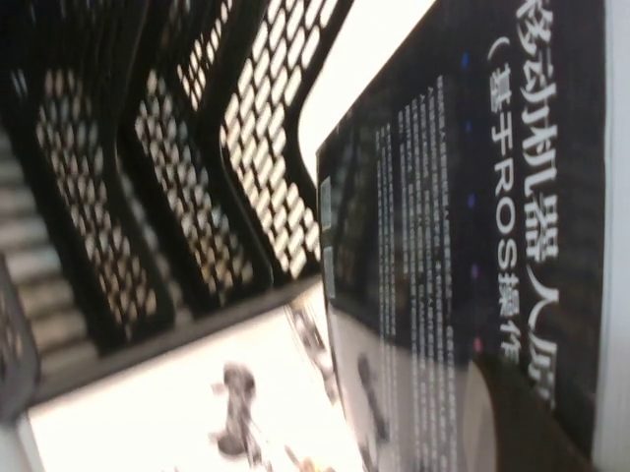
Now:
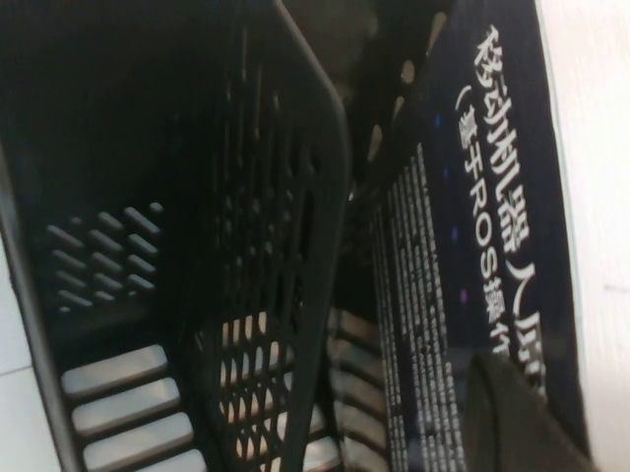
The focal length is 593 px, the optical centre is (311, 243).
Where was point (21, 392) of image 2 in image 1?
out of view
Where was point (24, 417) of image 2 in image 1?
out of view
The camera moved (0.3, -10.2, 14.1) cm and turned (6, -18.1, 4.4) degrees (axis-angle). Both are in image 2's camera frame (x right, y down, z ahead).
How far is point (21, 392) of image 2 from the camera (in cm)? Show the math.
In image 1: out of view, so can't triangulate
Depth ≈ 39.1 cm
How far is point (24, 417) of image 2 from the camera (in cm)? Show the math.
In image 1: out of view, so can't triangulate
Depth ≈ 38.3 cm
